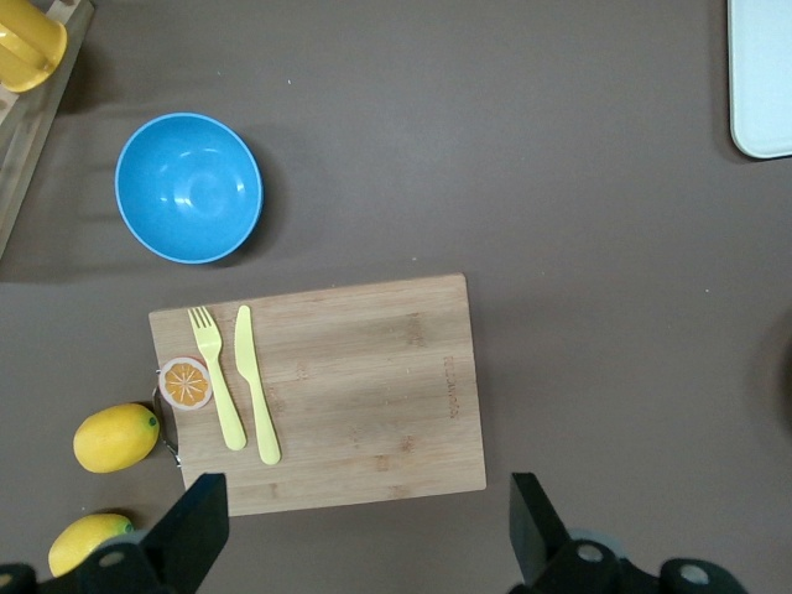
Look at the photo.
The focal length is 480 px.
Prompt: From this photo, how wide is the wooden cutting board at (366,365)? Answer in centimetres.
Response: ~32 cm

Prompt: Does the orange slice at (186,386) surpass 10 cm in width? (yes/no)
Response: no

